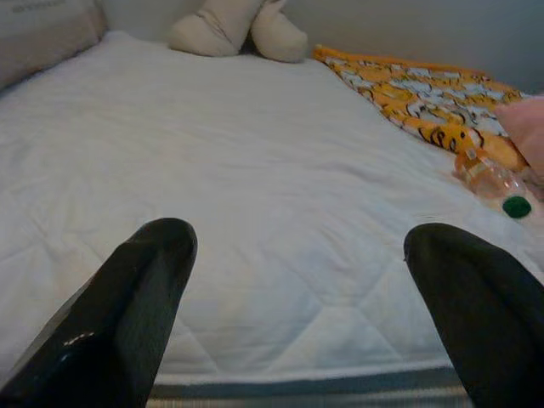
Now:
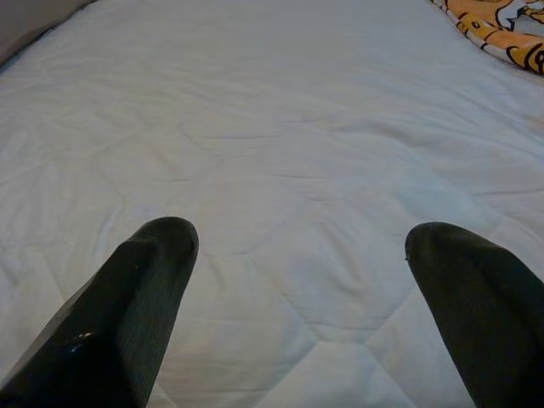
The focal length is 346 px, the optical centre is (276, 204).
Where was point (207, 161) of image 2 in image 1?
[214, 182]
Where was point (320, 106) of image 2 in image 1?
[295, 152]
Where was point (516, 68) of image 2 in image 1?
[425, 142]
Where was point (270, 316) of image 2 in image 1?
[287, 287]
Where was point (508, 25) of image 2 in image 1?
[416, 115]
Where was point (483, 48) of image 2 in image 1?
[401, 127]
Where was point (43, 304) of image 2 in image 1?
[90, 278]
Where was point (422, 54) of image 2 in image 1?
[362, 126]
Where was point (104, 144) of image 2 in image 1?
[118, 164]
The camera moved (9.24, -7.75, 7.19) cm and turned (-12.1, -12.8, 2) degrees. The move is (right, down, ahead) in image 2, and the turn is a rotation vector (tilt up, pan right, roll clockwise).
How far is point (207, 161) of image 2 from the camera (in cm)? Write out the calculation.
Same point in image 1: (214, 182)
Lens distortion: small
Without the rotation = (214, 182) rotated by (12.1, 12.8, -2) degrees = (289, 108)
Parallax in x = 289 - 207 = 82 px
Pixels from centre = 289 - 276 = 13 px
Depth = (focal length · move right - pixels from centre · move ahead) / parallax = (346 · 9.24 - 13 · 7.19) / 82 = (3197.04 - 93.47) / 82 = 3103.57 / 82 = 37.8 cm
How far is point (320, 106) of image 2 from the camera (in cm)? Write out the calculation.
Same point in image 1: (295, 152)
Lens distortion: small
Without the rotation = (295, 152) rotated by (12.1, 12.8, -2) degrees = (375, 67)
Parallax in x = 375 - 320 = 55 px
Pixels from centre = 375 - 276 = 99 px
Depth = (focal length · move right - pixels from centre · move ahead) / parallax = (346 · 9.24 - 99 · 7.19) / 55 = (3197.04 - 711.81) / 55 = 2485.23 / 55 = 45.2 cm
